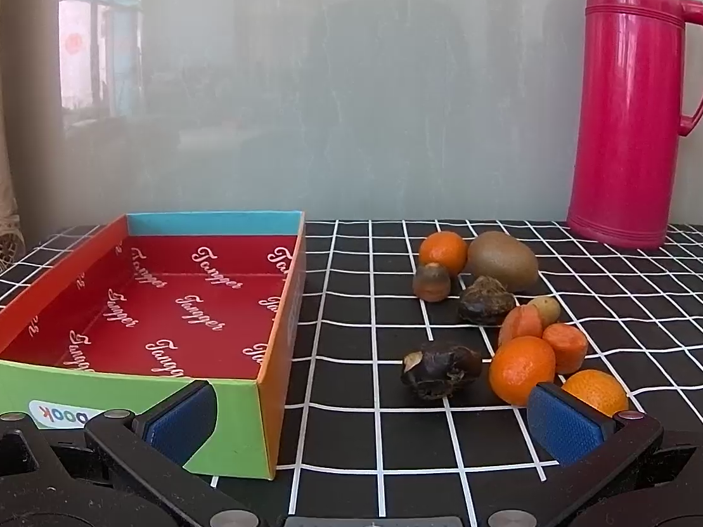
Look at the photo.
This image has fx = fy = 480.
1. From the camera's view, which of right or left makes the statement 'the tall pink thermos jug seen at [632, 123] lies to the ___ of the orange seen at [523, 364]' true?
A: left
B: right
B: right
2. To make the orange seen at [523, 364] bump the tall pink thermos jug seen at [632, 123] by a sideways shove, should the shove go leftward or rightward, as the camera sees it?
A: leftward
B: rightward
B: rightward
